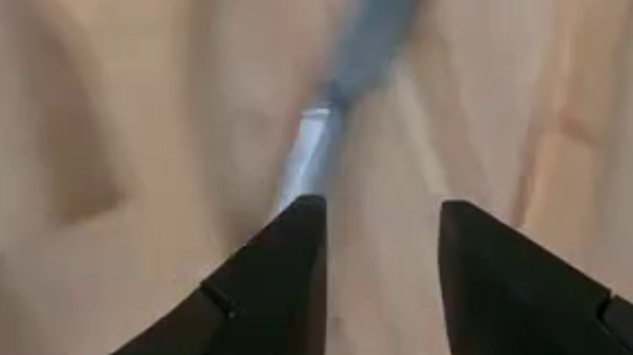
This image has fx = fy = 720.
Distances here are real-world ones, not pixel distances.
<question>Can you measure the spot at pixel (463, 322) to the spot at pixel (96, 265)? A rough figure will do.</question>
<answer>About 0.11 meters, straight-line.</answer>
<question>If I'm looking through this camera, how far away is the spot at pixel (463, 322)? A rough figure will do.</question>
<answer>Maybe 0.09 meters.</answer>
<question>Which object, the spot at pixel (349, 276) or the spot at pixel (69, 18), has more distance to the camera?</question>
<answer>The spot at pixel (349, 276) is more distant.</answer>
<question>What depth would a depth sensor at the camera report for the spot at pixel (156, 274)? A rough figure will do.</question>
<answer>0.19 meters.</answer>
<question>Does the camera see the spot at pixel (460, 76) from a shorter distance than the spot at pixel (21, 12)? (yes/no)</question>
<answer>no</answer>
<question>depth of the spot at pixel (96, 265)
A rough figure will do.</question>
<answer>0.18 meters from the camera.</answer>
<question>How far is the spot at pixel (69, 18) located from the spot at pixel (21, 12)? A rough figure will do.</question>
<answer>It's about 0.01 meters.</answer>
